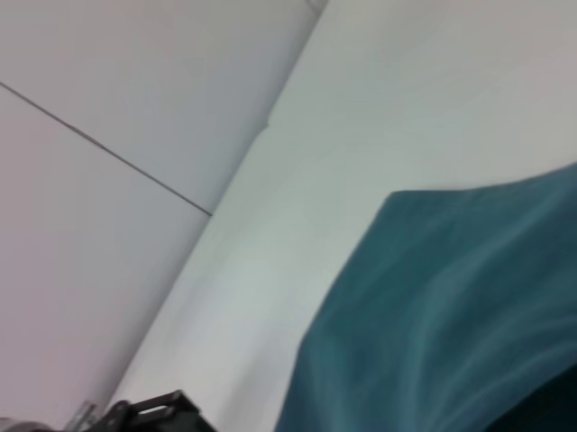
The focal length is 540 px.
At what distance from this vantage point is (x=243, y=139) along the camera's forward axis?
0.840m

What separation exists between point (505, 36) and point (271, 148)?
36.2 centimetres

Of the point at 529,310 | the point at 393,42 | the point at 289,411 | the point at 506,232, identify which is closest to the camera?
the point at 529,310

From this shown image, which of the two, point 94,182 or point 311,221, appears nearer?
point 311,221

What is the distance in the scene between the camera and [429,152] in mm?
466

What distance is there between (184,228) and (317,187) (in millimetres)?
288

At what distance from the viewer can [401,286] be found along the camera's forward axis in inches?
15.71

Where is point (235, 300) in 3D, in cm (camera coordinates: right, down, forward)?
(-6.5, 9.2, 61.3)

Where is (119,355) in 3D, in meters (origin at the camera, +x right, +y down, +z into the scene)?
(-0.245, 0.195, 0.776)

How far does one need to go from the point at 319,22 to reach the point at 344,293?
569 mm

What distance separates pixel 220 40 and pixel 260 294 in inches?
16.44

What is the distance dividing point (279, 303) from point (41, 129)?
397 mm

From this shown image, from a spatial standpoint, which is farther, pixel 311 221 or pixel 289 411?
pixel 311 221

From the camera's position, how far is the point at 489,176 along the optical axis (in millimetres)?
395

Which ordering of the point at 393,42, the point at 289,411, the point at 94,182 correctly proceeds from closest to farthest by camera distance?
the point at 289,411 < the point at 393,42 < the point at 94,182

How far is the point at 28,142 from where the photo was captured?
2.262ft

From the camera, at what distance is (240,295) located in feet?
2.002

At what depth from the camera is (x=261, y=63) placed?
842 mm

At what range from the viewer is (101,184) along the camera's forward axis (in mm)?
741

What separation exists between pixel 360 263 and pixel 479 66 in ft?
0.659

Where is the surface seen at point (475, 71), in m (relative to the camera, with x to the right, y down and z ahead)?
(0.157, -0.127, 0.474)

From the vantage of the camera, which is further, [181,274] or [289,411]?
[181,274]

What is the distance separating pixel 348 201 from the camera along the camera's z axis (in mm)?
532
